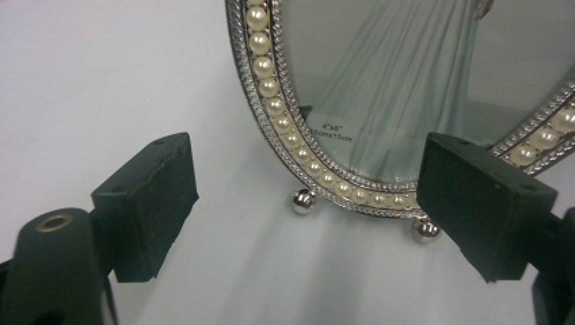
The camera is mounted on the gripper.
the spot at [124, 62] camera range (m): 0.20
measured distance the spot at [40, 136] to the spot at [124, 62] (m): 0.07
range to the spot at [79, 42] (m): 0.21
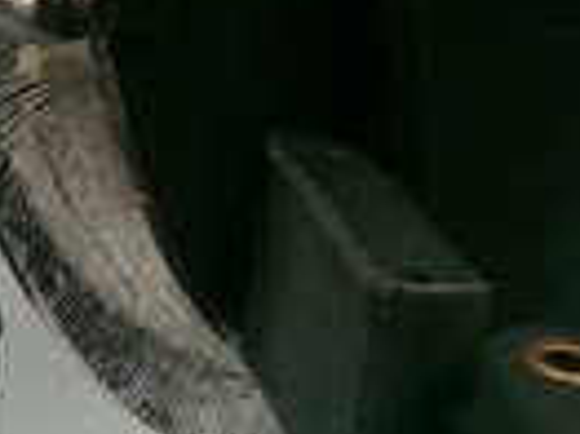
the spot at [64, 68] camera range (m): 0.09
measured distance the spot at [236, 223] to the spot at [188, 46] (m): 0.02
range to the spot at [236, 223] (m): 0.10
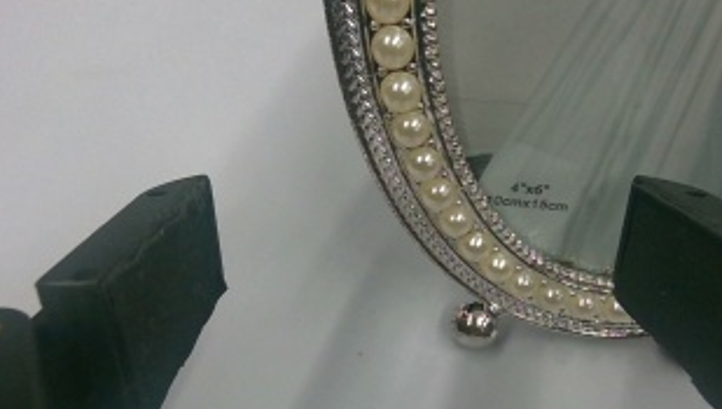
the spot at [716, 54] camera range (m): 0.10
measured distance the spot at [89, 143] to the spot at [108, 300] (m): 0.13
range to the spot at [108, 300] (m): 0.06
